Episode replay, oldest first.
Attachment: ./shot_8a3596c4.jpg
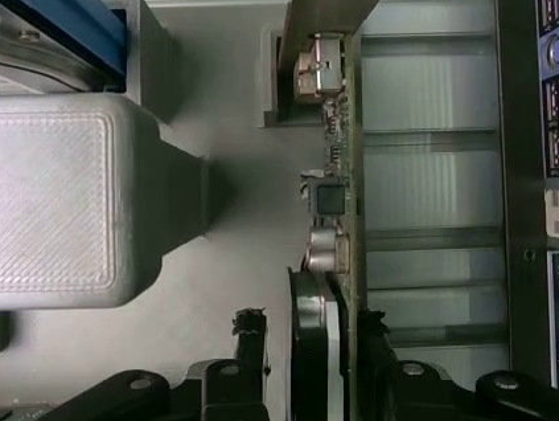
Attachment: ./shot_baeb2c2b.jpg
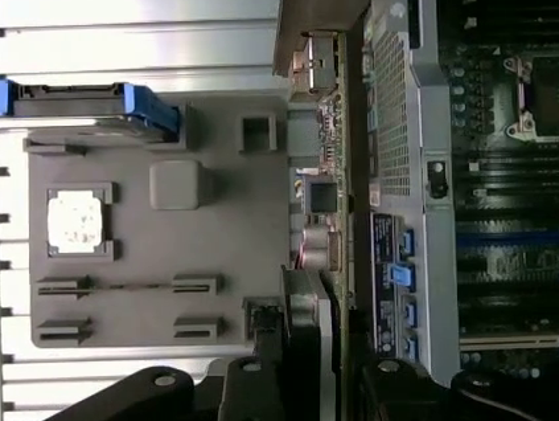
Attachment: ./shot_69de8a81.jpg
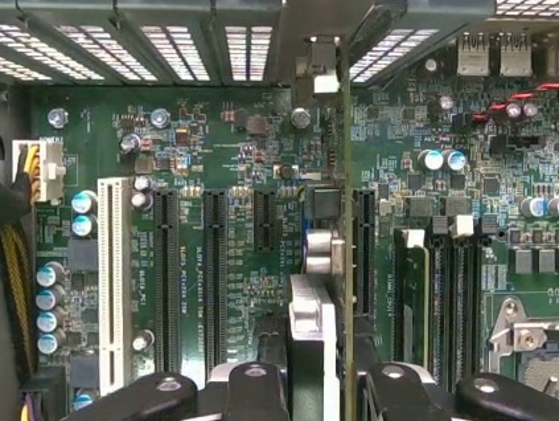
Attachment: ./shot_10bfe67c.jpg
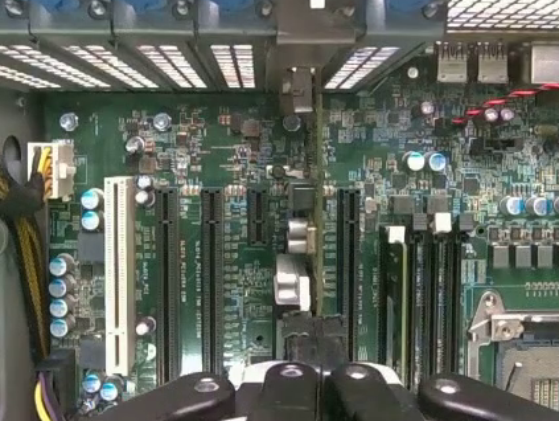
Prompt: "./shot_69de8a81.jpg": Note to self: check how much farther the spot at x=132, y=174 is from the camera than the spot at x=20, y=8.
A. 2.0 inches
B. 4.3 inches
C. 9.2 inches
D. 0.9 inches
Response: B. 4.3 inches

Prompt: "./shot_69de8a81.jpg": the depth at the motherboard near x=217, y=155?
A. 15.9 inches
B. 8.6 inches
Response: B. 8.6 inches

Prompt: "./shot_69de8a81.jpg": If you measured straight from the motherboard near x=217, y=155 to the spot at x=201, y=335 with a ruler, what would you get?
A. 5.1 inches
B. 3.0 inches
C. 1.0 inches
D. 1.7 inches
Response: B. 3.0 inches

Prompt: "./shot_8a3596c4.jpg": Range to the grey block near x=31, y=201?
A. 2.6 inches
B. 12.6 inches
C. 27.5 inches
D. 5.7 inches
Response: A. 2.6 inches

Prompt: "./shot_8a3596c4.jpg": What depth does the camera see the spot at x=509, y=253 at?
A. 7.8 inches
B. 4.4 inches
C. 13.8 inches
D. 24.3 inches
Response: A. 7.8 inches

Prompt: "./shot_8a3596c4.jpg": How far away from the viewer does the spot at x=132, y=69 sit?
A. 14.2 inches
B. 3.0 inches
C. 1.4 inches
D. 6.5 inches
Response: D. 6.5 inches

